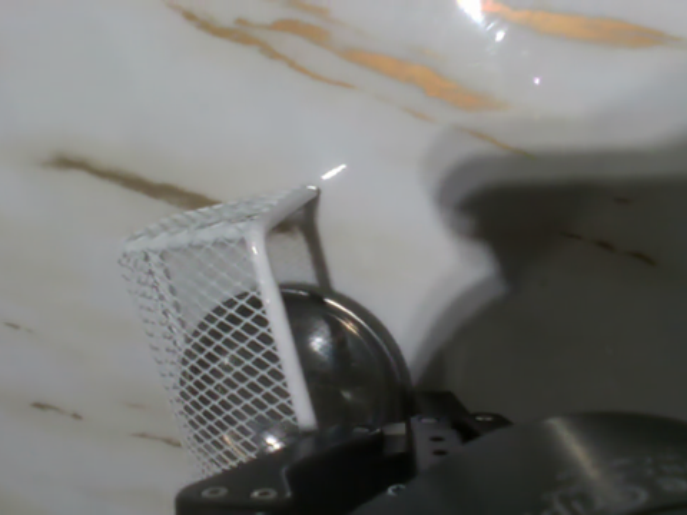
Question: Looking at this photo, what's the depth of pixel (372, 454)?
(A) 187 mm
(B) 132 mm
(C) 93 mm
(D) 266 mm
Answer: B

Question: Measure how far pixel (493, 279) and pixel (132, 301) are from each other.
(A) 126 mm
(B) 1290 mm
(C) 595 mm
(D) 274 mm
Answer: A

Question: What's the z-distance of pixel (391, 408) from the camera?
(A) 479 mm
(B) 221 mm
(C) 2253 mm
(D) 1039 mm
Answer: B

Question: Please verify whether the lens is less than 180 mm from pixel (286, 479).
(A) Yes
(B) No
Answer: A

Question: At what distance from the camera does pixel (132, 301) appear?
(A) 110 mm
(B) 76 mm
(C) 232 mm
(D) 159 mm
Answer: C

